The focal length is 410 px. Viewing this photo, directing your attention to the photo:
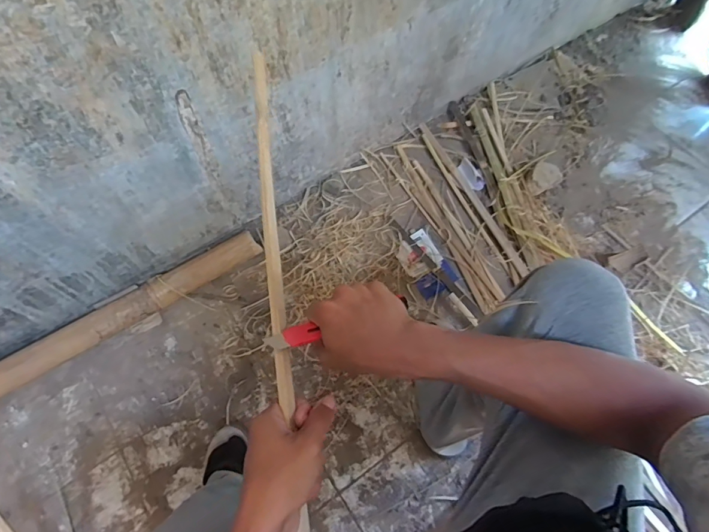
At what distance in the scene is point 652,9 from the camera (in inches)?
51.90

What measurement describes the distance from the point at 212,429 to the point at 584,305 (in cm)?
69.4

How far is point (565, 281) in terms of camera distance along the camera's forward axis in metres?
0.427

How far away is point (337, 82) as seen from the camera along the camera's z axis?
0.822m

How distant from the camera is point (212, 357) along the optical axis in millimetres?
858

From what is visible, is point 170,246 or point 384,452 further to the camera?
point 170,246

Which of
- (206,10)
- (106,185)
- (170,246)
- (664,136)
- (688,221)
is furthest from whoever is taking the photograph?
(664,136)

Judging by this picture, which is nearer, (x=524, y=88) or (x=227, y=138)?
(x=227, y=138)

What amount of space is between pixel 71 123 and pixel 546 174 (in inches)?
36.83

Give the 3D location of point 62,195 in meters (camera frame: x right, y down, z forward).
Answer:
(-0.463, -0.112, 0.657)

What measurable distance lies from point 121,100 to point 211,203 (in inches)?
11.57

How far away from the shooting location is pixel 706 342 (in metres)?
0.867

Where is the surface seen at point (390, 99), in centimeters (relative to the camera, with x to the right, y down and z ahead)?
(8.3, -38.8, 96.7)

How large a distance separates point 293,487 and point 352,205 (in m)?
0.751

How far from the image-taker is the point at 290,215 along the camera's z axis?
39.31 inches

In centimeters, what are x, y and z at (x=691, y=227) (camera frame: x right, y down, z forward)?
(80.4, -9.1, 98.5)

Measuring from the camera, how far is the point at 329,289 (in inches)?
35.16

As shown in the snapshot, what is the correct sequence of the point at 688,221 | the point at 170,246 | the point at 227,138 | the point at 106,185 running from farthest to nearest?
1. the point at 688,221
2. the point at 170,246
3. the point at 227,138
4. the point at 106,185

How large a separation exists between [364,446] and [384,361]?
46.9 centimetres

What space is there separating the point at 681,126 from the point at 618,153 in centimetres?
21.7

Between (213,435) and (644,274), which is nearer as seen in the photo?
(213,435)

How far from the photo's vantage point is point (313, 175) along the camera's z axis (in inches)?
39.54

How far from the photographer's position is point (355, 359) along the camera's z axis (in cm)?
40.6
